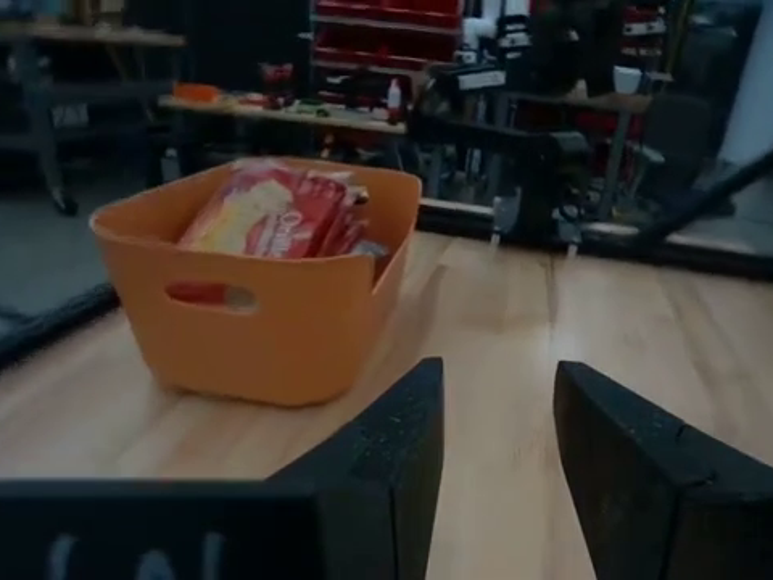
Distance from the claw tips to the basket seen at (264, 281) is estimated at 9.3 inches.
